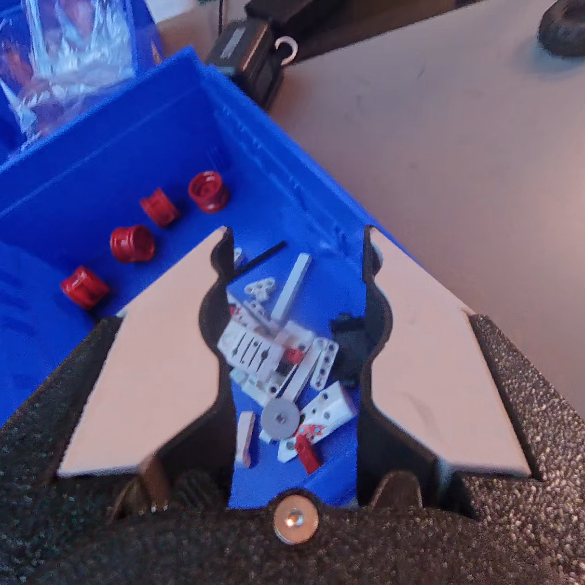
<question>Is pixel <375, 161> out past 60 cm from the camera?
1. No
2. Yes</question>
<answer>1. No</answer>
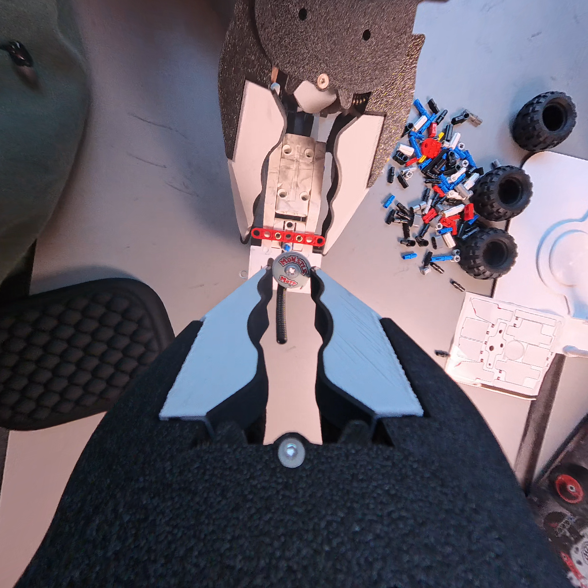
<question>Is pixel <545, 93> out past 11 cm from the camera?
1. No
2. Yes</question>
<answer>2. Yes</answer>
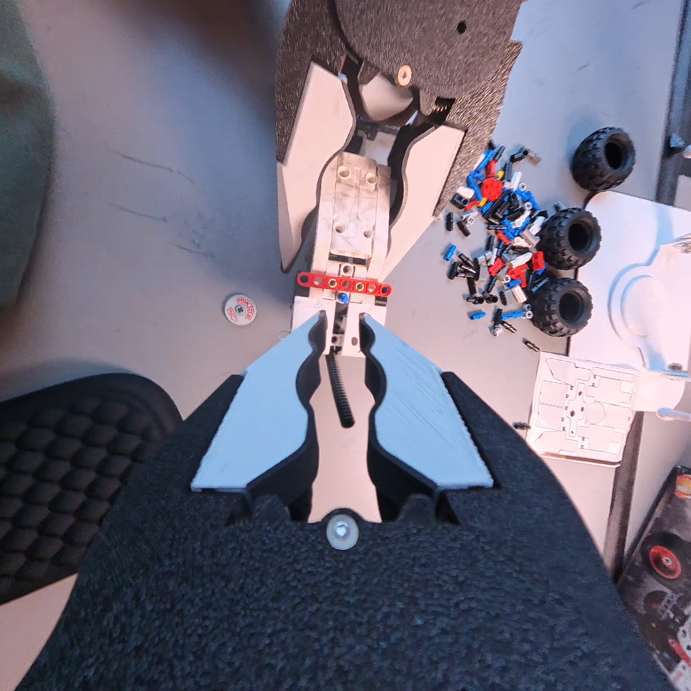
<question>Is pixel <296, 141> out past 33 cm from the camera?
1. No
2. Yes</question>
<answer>1. No</answer>
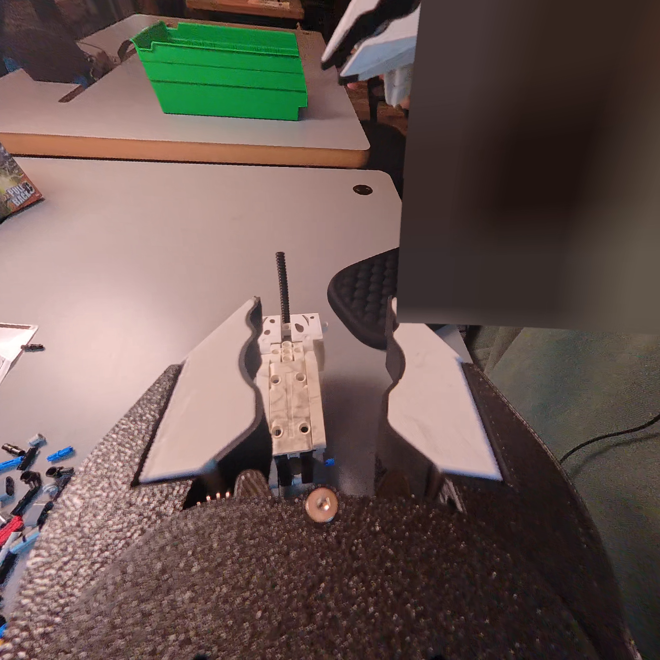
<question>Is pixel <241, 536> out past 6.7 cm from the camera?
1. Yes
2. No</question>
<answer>2. No</answer>
